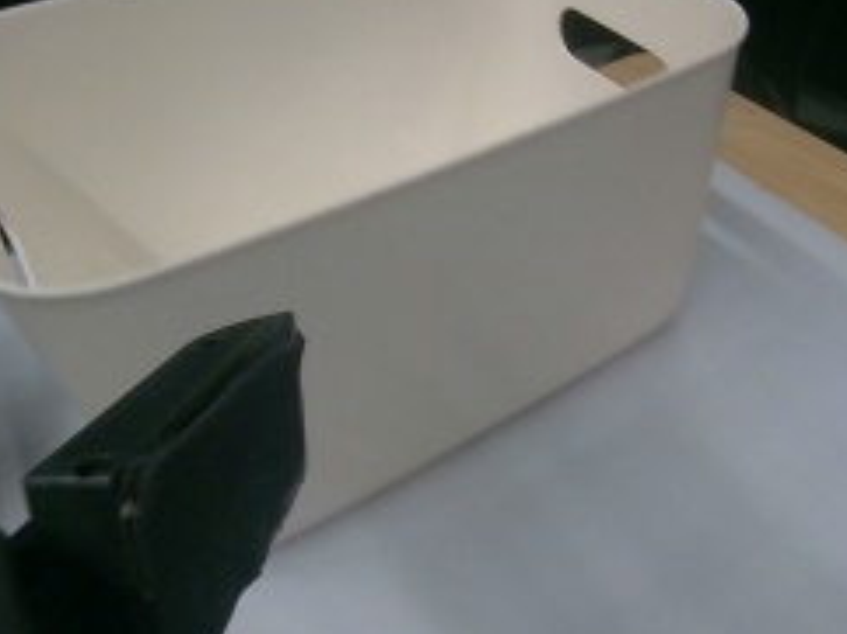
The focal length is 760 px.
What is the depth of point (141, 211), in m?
0.349
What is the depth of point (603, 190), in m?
0.258
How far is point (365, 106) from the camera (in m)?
0.390
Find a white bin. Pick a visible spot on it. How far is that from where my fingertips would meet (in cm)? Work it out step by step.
Where the fingertips would meet: pixel (601, 358), depth ≈ 11.2 cm
White bin: pixel (299, 127), depth ≈ 37.5 cm
Ahead = object depth - fingertip depth = 37.5 - 11.2 = 26.3 cm
Right of the fingertips ≈ -12.8 cm
Down from the fingertips ≈ -9.8 cm
Distance = √(ahead² + right² + down²) = √(26.3² + (-12.8)² + (-9.8)²) = 30.8 cm
